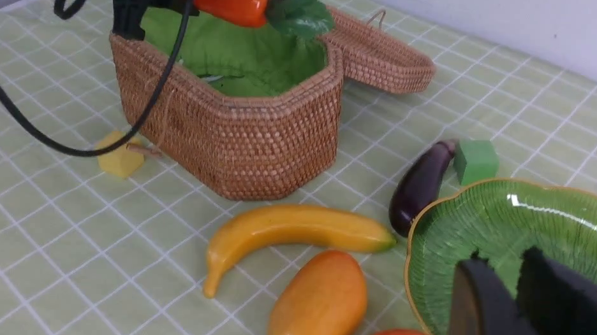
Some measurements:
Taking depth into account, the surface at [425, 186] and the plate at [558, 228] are 132 millimetres apart.
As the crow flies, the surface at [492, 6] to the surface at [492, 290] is 817 millimetres.
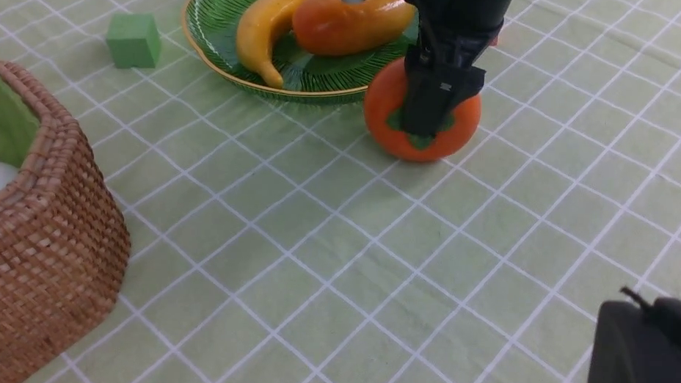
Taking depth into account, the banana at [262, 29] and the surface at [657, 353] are 528 millimetres apart.
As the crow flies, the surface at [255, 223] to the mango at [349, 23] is 193 millimetres.
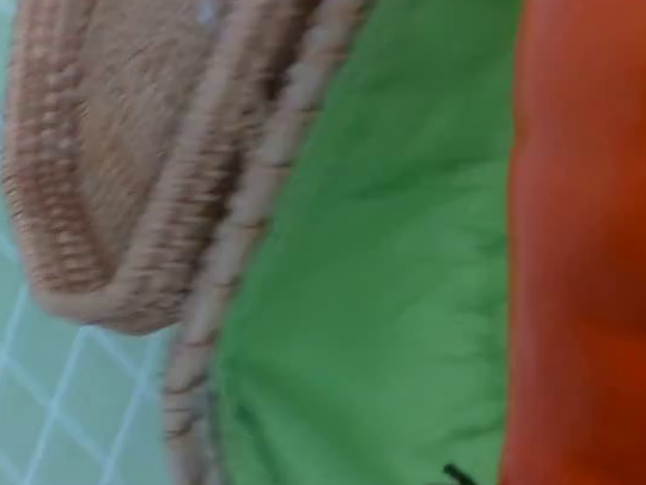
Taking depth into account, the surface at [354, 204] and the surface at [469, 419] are 62 millimetres apart.
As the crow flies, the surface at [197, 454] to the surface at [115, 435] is 214 millimetres.
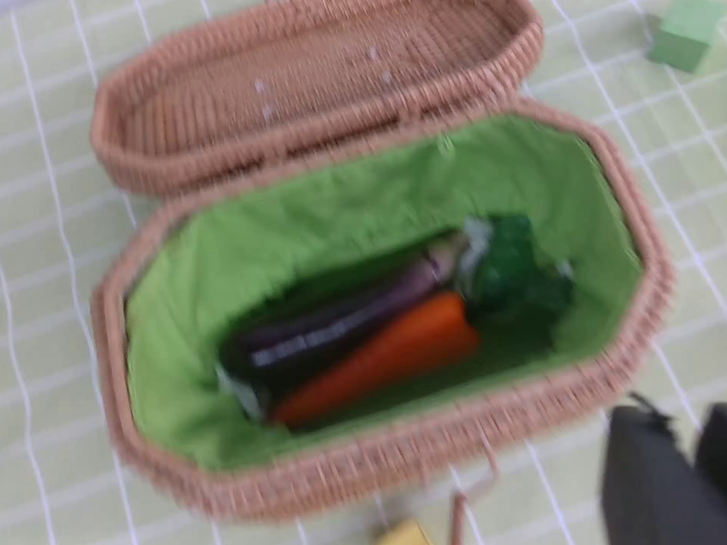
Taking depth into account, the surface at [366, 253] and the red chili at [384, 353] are 65 millimetres apart.
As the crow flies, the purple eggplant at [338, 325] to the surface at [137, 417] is 118 millimetres.
